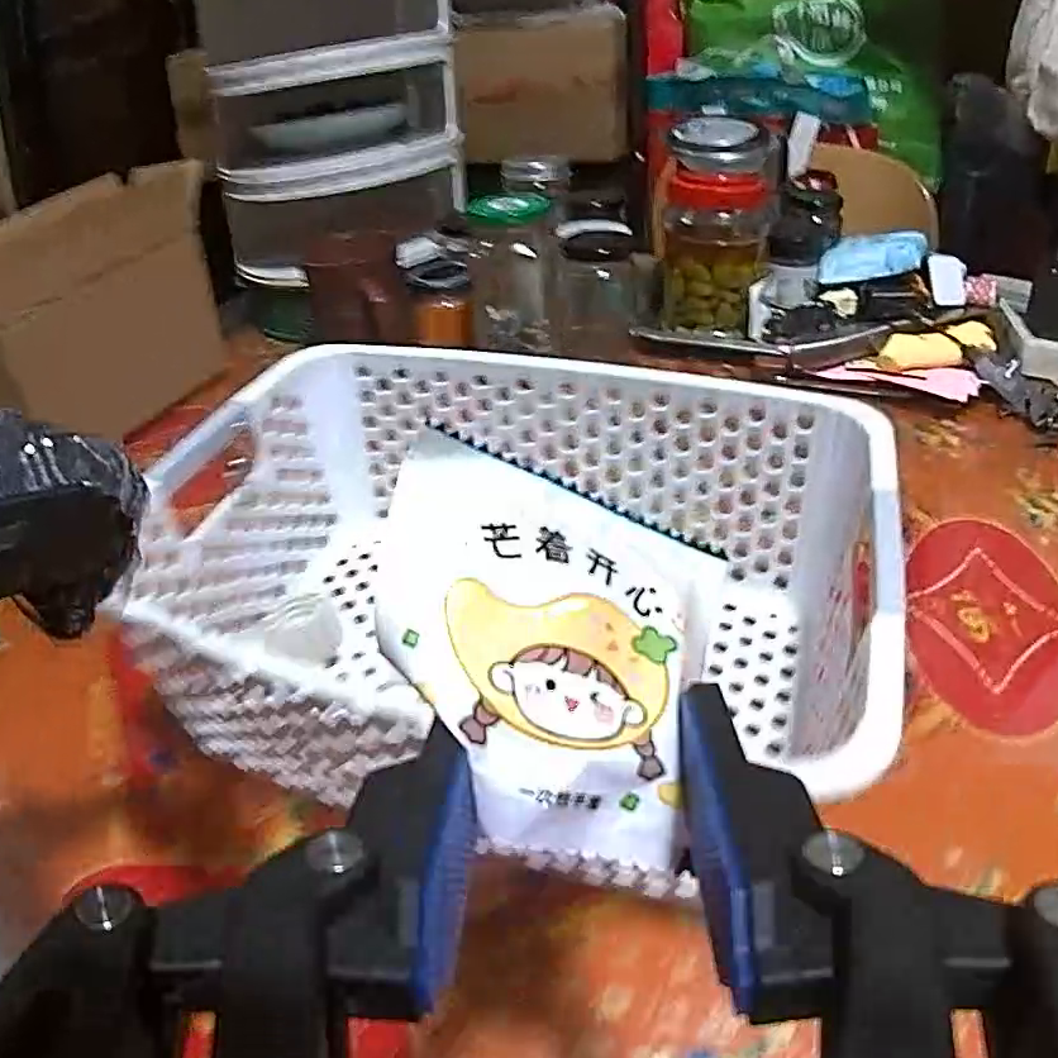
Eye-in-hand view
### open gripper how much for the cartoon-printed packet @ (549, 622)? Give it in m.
Roughly 0.053 meters.

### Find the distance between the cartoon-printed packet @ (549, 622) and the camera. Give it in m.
Roughly 0.126 meters.

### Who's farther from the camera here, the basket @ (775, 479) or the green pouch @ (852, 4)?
The green pouch.

